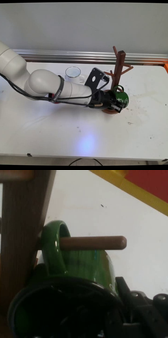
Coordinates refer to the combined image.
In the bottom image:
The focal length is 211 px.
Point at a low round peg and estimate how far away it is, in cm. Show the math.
Pixel: (94, 242)
Opposite edges: (60, 243), (126, 242)
Size in the image = √((126 − 60)² + (243 − 242)²) = 66 px
Real size ≈ 4.5 cm
Distance from the camera = focal length × real size ÷ size in the image = 211 × 4.5 ÷ 66 = 14.4 cm
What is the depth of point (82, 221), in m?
0.40
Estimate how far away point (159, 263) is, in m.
0.39
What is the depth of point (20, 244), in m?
0.14
